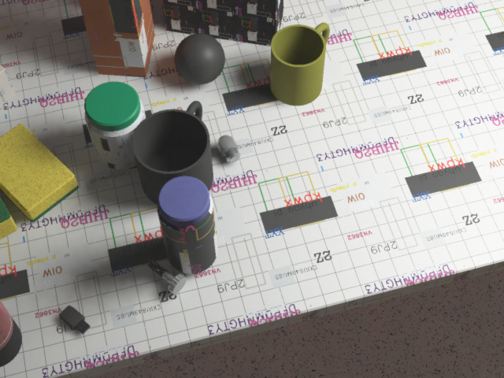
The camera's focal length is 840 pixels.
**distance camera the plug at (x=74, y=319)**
94.5 centimeters

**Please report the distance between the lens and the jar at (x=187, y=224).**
87.7 centimeters

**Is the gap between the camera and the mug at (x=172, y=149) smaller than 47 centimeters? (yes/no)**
no

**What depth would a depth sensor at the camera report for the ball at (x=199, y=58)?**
107.0 centimeters

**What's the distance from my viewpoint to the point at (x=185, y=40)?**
108.4 centimeters

